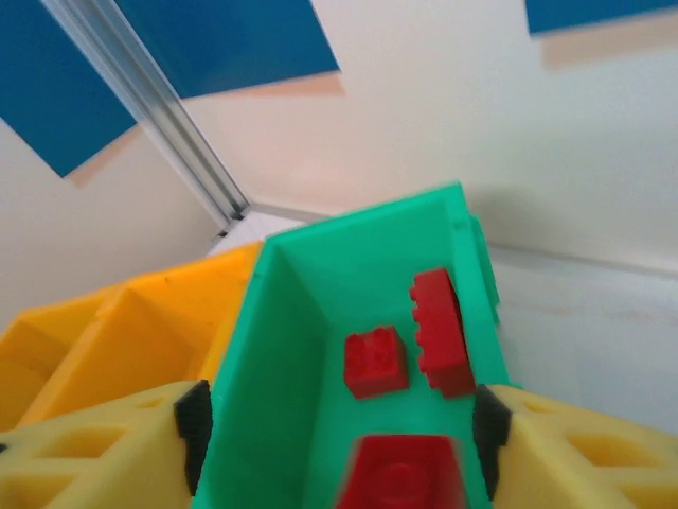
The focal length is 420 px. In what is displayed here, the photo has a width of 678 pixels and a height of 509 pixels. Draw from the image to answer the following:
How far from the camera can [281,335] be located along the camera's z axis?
0.742ft

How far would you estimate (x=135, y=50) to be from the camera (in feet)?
1.369

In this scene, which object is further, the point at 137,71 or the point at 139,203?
the point at 139,203

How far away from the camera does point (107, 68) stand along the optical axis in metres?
0.421

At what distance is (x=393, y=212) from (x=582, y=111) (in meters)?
0.102

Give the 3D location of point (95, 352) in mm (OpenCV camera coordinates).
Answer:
(-149, 61, 255)

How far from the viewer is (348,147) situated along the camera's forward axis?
328 mm

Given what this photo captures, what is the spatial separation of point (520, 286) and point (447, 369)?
8.5 centimetres

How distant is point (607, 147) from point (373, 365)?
0.161 m

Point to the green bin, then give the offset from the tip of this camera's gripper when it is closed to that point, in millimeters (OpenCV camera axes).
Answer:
[287,350], offset (-28, 19, 134)

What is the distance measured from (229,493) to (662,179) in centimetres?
23.9

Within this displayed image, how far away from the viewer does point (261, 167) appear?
1.451 feet

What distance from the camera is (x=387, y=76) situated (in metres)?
0.255

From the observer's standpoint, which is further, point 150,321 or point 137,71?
point 137,71

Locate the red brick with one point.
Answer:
(400, 480)

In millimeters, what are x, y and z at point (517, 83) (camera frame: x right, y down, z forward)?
(91, -86, 207)

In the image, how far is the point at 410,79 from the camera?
0.245 meters

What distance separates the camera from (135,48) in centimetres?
41.6

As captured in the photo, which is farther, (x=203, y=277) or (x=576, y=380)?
(x=203, y=277)
